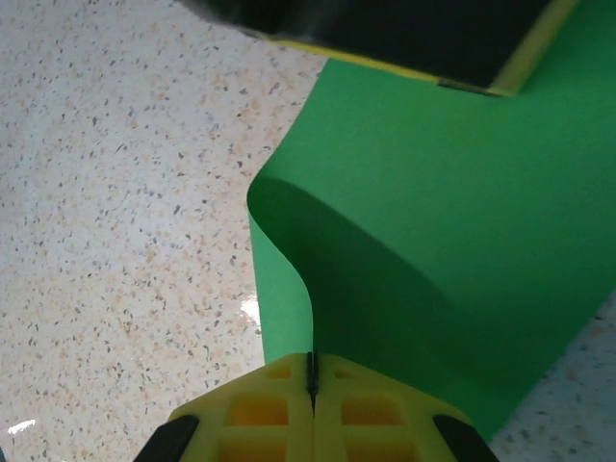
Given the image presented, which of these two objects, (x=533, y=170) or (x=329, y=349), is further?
(x=329, y=349)

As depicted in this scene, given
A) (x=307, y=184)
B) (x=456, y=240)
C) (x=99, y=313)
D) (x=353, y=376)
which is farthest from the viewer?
(x=99, y=313)

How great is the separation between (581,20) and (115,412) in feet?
0.715

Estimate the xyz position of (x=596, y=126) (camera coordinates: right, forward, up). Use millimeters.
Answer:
(68, 88, 26)

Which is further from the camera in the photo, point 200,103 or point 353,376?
point 200,103

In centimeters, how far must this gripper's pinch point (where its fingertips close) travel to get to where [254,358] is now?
4.6

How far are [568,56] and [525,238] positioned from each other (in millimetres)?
45

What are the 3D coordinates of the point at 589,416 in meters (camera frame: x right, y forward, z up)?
(0.066, 0.088, -0.043)

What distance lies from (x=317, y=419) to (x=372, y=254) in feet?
0.193

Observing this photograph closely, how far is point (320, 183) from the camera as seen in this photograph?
0.401 feet

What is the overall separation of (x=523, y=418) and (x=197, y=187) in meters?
0.130

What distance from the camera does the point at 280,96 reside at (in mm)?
131

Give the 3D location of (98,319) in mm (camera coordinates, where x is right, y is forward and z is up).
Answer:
(-100, 177, -40)

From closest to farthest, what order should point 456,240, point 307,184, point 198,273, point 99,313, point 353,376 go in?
1. point 353,376
2. point 456,240
3. point 307,184
4. point 198,273
5. point 99,313

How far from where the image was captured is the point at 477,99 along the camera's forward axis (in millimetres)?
100

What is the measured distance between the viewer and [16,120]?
0.218m

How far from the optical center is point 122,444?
166mm

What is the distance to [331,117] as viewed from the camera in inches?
4.78

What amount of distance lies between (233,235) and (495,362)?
93mm

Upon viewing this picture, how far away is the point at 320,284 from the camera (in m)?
0.120

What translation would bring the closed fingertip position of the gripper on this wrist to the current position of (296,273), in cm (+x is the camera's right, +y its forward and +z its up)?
(-0.5, 2.0, 2.3)

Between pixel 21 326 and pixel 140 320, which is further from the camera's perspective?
pixel 21 326

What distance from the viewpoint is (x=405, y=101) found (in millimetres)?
110

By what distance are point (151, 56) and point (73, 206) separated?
8.5 centimetres

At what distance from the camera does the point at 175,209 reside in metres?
0.154

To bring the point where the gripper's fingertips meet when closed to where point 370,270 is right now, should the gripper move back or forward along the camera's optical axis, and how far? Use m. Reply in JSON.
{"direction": "forward", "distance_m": 0.020}

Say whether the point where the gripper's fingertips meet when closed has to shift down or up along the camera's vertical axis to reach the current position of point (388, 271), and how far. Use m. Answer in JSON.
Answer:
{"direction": "up", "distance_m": 0.024}
